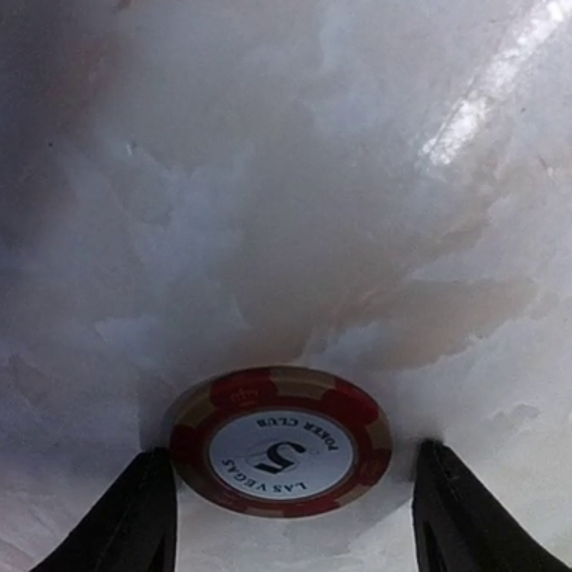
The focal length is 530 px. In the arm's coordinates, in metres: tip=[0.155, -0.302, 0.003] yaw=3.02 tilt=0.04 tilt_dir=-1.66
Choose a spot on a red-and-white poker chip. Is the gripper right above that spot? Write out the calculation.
Red-and-white poker chip: at (276, 440)
Spot straight below the gripper: (292, 474)
Error right in the image: about -0.002 m
Error up in the image: about 0.012 m
Image right, in the arm's axes = (cos(yaw), sin(yaw)) = (cos(3.02), sin(3.02)) = (-0.993, 0.121)
Image up, in the arm's axes = (-sin(yaw), cos(yaw)) = (-0.121, -0.993)
Move = error right * image right + error up * image up = -0.002 * (-0.993, 0.121) + 0.012 * (-0.121, -0.993) = (0.001, -0.012) m
New position = tip + move = (0.155, -0.302) + (0.001, -0.012) = (0.156, -0.314) m
Distance to move = sqrt(0.001^2 + (-0.012)^2) = 0.012 m
Lined up (within 0.02 m)? 0.012 < 0.02, so yes
